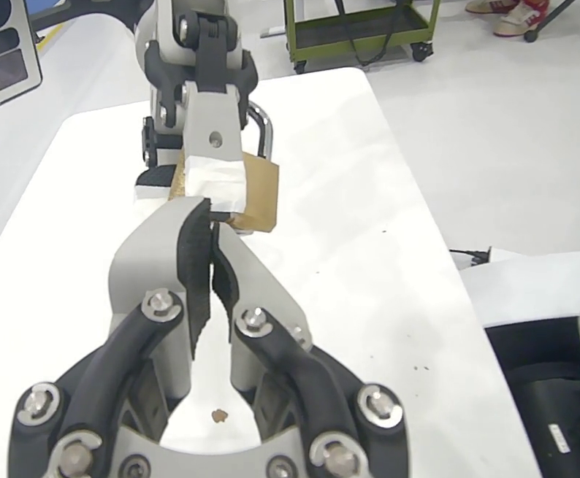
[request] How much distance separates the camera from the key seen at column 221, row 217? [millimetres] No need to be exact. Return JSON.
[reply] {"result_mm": 128}
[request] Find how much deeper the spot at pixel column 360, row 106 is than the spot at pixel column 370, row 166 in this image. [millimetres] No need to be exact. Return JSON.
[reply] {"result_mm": 83}
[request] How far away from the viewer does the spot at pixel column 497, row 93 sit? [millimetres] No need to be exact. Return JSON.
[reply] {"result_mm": 1611}
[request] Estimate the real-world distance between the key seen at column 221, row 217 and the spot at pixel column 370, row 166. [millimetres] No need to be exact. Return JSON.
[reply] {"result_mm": 396}
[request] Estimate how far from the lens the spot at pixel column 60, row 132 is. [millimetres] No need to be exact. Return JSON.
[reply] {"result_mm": 600}
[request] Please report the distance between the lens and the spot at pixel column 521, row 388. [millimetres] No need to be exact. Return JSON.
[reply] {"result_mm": 642}
